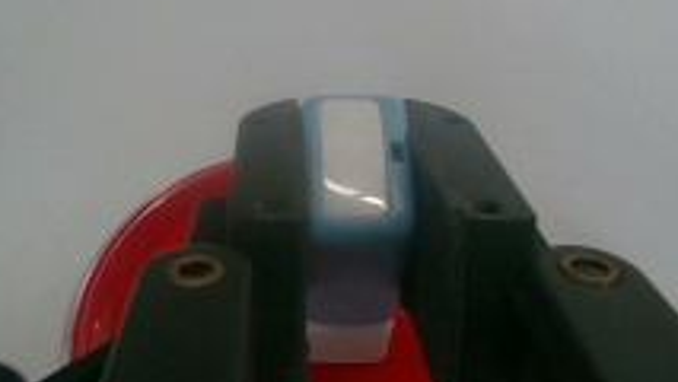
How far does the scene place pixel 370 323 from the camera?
0.328 feet

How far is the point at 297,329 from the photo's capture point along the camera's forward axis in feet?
0.259

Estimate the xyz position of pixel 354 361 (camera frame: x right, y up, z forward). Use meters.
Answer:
(0.002, -0.028, 0.119)

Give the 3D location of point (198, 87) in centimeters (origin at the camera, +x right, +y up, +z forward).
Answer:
(-3.7, 2.7, 18.0)

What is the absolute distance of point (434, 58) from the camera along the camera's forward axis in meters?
0.186

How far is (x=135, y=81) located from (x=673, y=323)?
14.9 centimetres

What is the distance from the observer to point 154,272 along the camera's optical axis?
2.77 inches

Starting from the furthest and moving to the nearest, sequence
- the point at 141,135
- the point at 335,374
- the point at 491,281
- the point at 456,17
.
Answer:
the point at 456,17 → the point at 141,135 → the point at 335,374 → the point at 491,281

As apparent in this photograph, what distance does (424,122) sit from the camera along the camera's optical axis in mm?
95

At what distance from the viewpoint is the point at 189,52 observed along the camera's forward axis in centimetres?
18.6

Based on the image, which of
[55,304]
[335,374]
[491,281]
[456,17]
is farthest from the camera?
[456,17]

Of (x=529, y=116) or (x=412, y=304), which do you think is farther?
(x=529, y=116)

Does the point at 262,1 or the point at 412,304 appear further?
the point at 262,1

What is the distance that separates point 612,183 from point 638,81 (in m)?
0.034

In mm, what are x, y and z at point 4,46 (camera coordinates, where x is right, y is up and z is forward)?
(-95, 41, 187)

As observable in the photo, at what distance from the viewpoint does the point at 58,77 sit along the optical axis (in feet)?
0.594

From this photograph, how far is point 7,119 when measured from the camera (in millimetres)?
173

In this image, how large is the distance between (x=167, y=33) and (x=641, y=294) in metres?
0.153

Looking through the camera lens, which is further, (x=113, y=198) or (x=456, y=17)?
(x=456, y=17)

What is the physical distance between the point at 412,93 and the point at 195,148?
0.187 feet

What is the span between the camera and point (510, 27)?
19.2 centimetres
